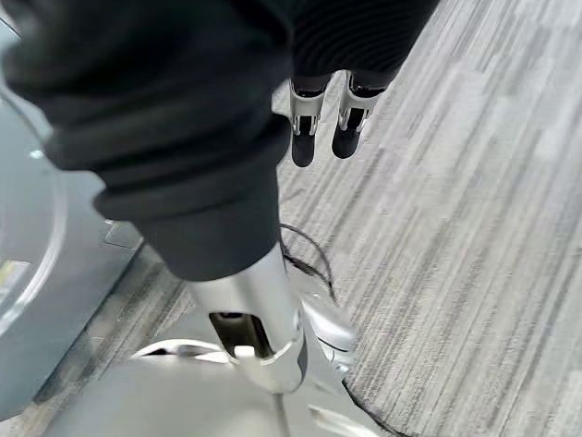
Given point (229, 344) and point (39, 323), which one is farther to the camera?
point (39, 323)

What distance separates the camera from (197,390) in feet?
0.562

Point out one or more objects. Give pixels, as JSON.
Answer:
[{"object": "floor", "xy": [476, 191]}]

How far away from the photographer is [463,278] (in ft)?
1.965

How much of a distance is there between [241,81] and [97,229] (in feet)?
1.606

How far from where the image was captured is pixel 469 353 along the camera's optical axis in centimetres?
56.7

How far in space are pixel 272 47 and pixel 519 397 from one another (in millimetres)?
745

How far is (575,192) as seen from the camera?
63.2 centimetres

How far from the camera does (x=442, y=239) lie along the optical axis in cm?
61.7

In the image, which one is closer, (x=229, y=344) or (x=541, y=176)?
(x=229, y=344)

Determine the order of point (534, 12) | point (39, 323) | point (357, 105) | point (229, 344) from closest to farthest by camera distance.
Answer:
1. point (229, 344)
2. point (357, 105)
3. point (39, 323)
4. point (534, 12)

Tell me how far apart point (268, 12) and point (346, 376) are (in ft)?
2.040

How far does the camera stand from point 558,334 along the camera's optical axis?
22.43 inches

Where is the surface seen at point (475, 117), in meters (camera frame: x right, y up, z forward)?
(0.400, 0.218, 0.673)

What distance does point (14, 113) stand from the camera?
0.291 meters

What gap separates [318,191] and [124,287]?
459 mm

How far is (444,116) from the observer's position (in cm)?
67.6

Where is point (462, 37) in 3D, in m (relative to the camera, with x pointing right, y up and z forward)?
(0.395, 0.418, 0.718)
